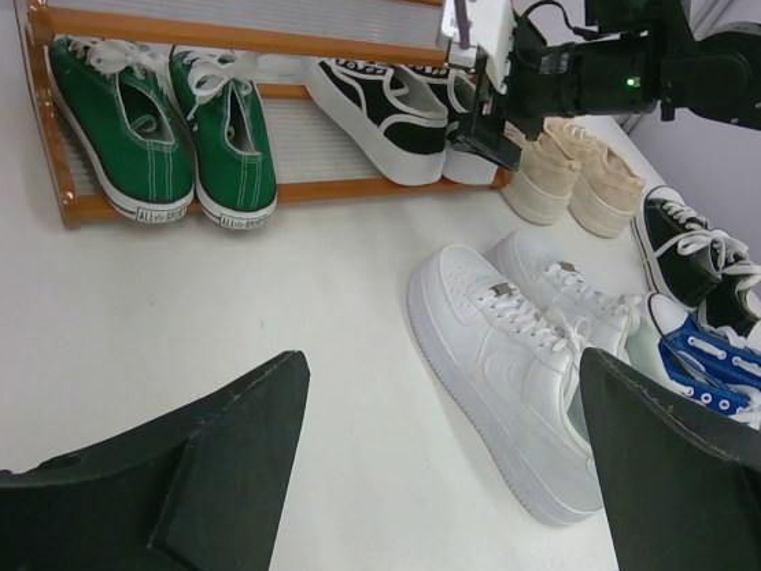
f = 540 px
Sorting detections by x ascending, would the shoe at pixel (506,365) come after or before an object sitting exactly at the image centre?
After

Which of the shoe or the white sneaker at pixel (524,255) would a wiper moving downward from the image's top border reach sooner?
The white sneaker

